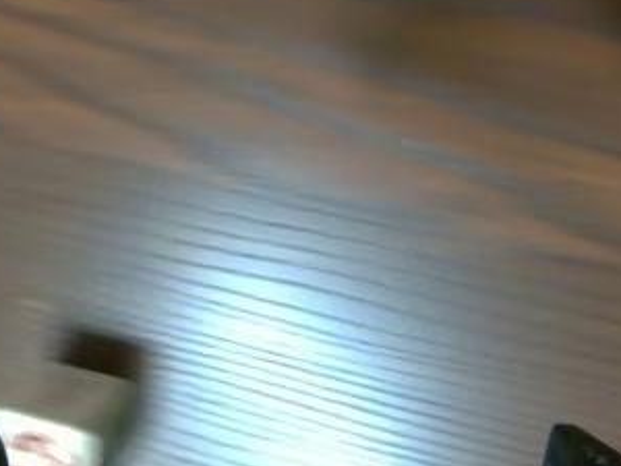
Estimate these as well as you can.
depth check: the surface at column 611, row 34 beyond the surface at column 58, row 442? Write 1 for yes and 0 for no.
0
How far away from the viewer does the surface at column 3, row 23 sit? A rough figure will do.
7 inches
What's the camera's distance to the surface at column 259, row 388? A rough figure will do.
8 inches
